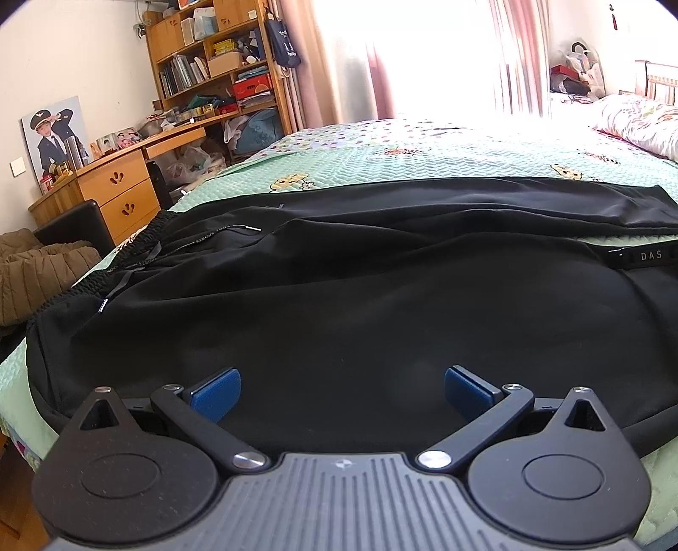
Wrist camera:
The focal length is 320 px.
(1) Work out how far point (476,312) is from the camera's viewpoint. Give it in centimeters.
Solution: 21.2 centimeters
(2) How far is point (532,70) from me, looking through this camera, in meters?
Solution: 1.637 meters
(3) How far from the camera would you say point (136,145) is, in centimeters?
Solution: 112.3 centimeters
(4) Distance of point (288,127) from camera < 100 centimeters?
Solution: No
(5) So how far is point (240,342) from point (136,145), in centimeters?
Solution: 145.8 centimeters
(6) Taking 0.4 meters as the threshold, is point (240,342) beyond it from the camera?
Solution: No
